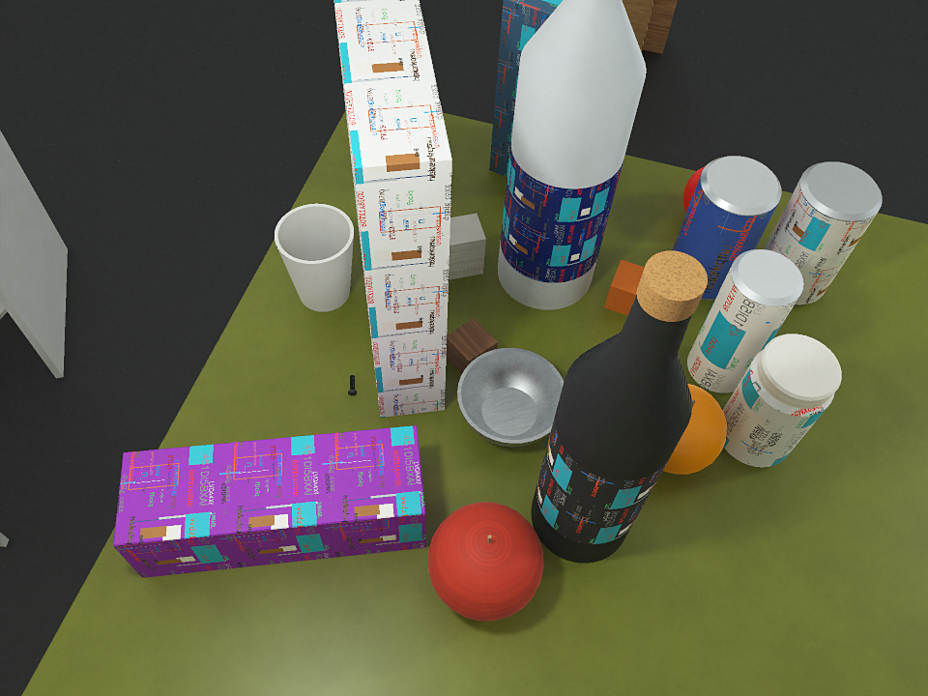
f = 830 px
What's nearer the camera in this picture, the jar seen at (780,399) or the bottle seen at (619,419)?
The bottle

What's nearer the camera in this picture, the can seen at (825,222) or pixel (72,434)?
The can seen at (825,222)

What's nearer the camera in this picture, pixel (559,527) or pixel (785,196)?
Pixel (559,527)

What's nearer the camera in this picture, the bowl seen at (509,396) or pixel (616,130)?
Pixel (616,130)

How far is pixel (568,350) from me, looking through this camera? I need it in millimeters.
~729 mm

